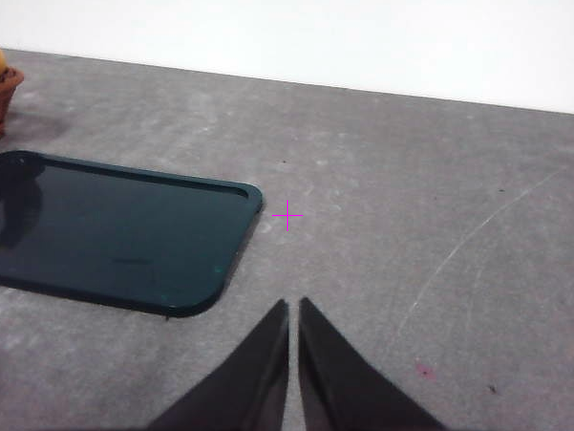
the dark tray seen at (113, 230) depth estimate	33.8 centimetres
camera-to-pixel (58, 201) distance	36.8 centimetres
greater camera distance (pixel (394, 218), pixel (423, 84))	pixel (423, 84)
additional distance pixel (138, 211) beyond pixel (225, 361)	27.4 centimetres
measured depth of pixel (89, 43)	71.9 centimetres
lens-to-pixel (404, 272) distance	31.9 centimetres
